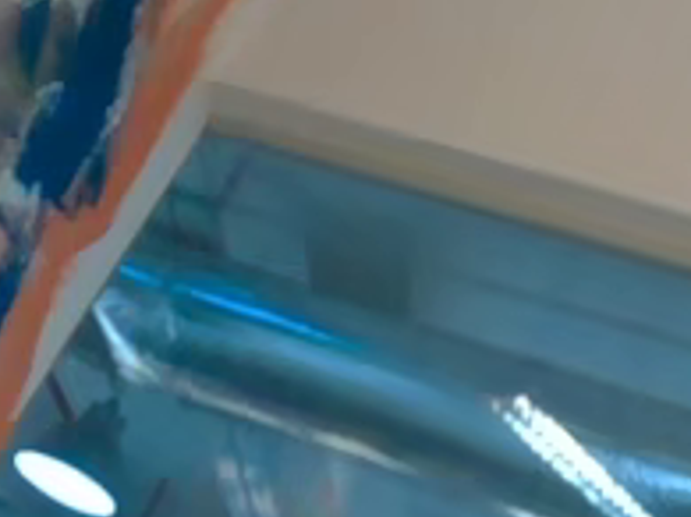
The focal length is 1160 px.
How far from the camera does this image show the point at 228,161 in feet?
4.612

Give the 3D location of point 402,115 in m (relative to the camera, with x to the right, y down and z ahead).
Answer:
(0.057, -0.146, 1.199)

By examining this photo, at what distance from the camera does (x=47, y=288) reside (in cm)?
102.0

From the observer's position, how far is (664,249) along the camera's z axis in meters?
1.132

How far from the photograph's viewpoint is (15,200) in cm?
93.2

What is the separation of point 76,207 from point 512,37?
0.509 meters

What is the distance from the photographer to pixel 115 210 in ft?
3.579

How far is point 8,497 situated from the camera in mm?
1008

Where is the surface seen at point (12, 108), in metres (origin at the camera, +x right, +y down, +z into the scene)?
(-0.259, -0.116, 0.892)

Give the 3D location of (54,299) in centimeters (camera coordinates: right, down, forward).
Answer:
(-26.3, 3.8, 103.0)

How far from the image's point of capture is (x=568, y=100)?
1.195 meters

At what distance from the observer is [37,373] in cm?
104.2

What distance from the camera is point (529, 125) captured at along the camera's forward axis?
3.875ft
